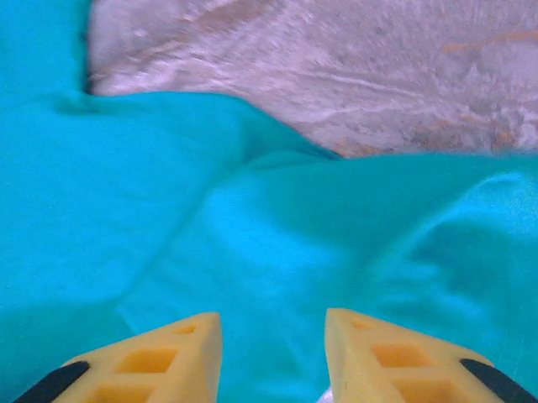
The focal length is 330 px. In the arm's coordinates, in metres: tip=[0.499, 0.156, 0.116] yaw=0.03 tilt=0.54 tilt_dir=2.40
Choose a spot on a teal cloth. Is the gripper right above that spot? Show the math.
Teal cloth: at (155, 209)
Where the gripper would land: (334, 261)
Error right in the image ≈ -0.121 m
Error up in the image ≈ 0.023 m
Image right, in the arm's axes = (cos(yaw), sin(yaw)) = (cos(0.03), sin(0.03)) = (1.000, 0.030)
Image up, in the arm's axes = (-sin(yaw), cos(yaw)) = (-0.030, 1.000)
Move = error right * image right + error up * image up = -0.121 * (1.000, 0.030) + 0.023 * (-0.030, 1.000) = (-0.122, 0.019) m
Goal = tip + move = (0.499, 0.156) + (-0.122, 0.019) = (0.377, 0.175) m
Length of the move = sqrt((-0.122)^2 + 0.019^2) = 0.123 m
Lined up (within 0.02 m)? 0.123 >= 0.02, so no
